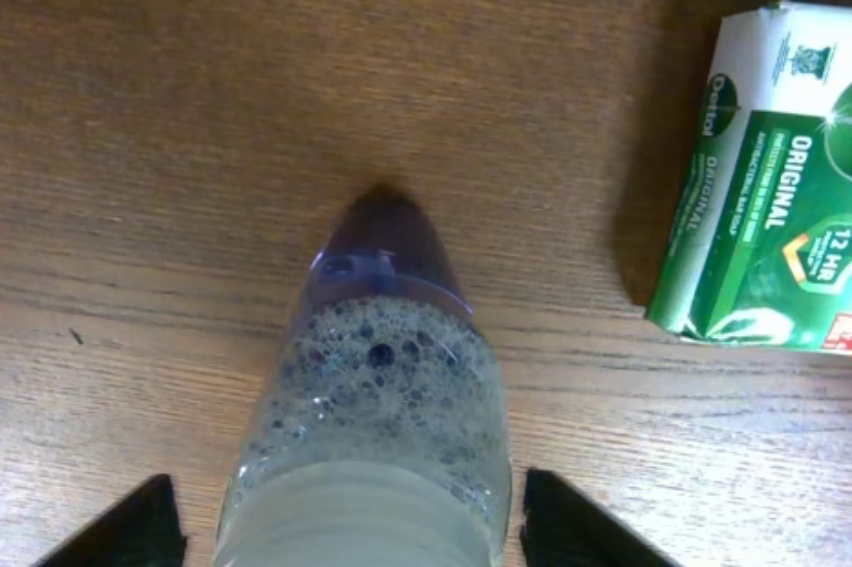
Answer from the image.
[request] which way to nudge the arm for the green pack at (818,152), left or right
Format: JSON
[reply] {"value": "right"}
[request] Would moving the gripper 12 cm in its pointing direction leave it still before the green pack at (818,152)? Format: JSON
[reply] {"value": false}
